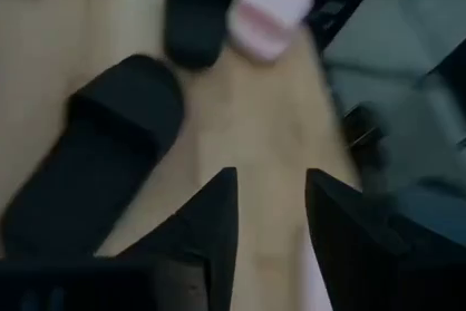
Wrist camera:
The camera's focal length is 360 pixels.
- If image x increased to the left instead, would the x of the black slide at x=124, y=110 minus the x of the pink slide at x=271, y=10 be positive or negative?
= positive
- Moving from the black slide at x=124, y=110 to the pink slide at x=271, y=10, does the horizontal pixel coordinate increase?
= yes
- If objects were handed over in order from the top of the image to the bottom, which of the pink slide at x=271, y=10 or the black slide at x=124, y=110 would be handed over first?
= the pink slide
